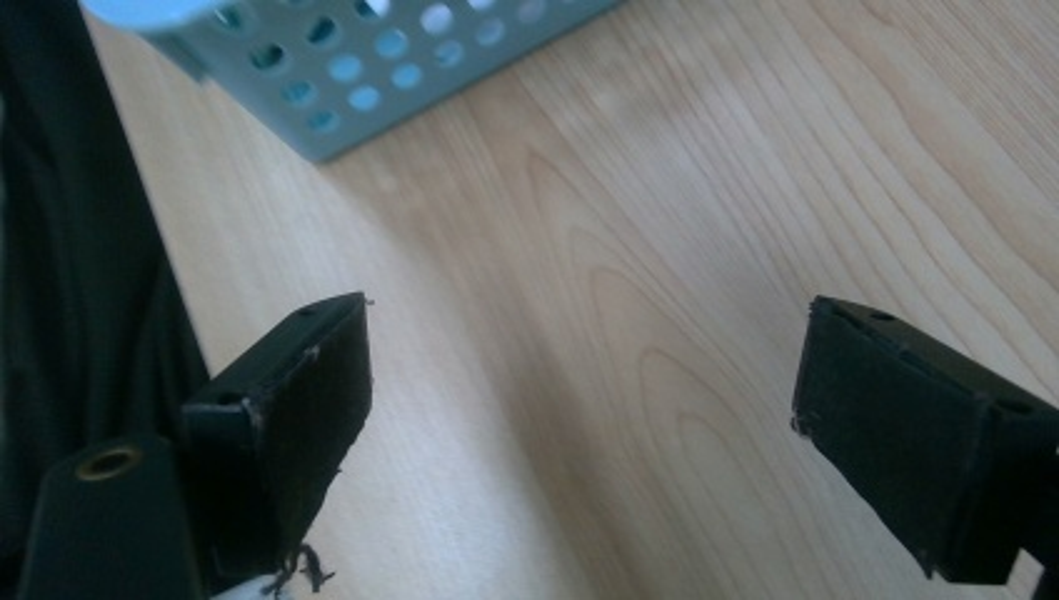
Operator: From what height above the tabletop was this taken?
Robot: It's 16.6 cm up.
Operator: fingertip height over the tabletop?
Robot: I'd estimate 5.4 cm.
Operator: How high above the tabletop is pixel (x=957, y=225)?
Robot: Its height is 0.0 cm.
